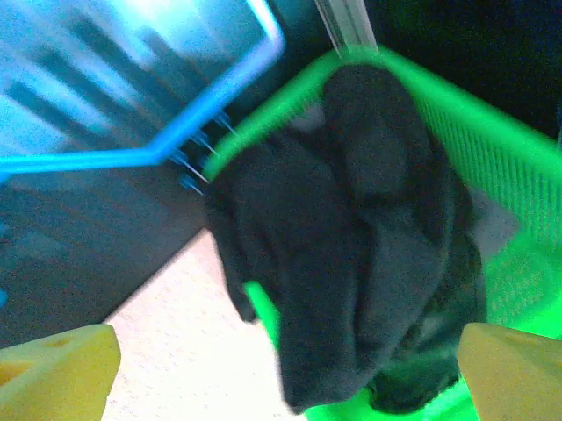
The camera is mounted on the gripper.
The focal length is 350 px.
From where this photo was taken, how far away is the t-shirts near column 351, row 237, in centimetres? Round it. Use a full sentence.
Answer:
Measured from the camera, the t-shirts near column 351, row 237 is 25 cm away.
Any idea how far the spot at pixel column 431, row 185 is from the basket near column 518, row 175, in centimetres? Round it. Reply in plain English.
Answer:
Straight-line distance, the spot at pixel column 431, row 185 to the basket near column 518, row 175: 7 cm.
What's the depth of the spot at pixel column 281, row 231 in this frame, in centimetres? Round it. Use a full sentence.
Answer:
The range from the camera to the spot at pixel column 281, row 231 is 29 cm.
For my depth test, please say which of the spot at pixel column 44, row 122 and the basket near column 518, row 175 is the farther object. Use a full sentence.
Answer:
Checking the spot at pixel column 44, row 122 against the basket near column 518, row 175, the farther from the camera turns out to be the spot at pixel column 44, row 122.
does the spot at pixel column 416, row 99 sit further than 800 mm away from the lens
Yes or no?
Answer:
No
